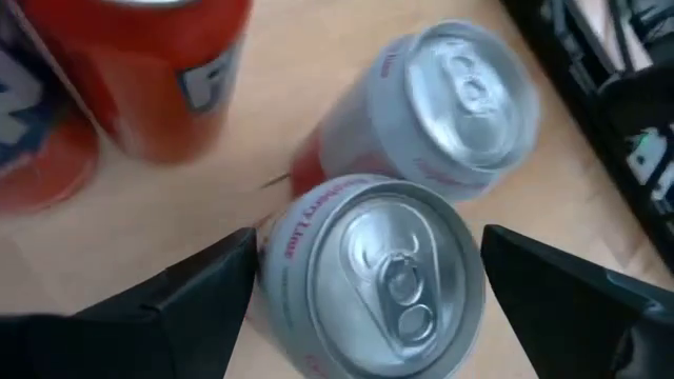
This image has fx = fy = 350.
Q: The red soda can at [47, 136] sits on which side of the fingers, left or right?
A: left
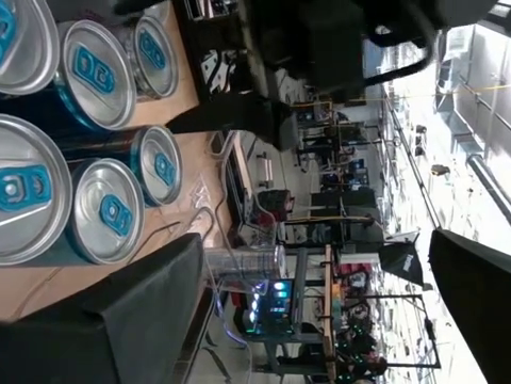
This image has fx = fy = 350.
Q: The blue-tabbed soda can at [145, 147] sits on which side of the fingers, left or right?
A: left
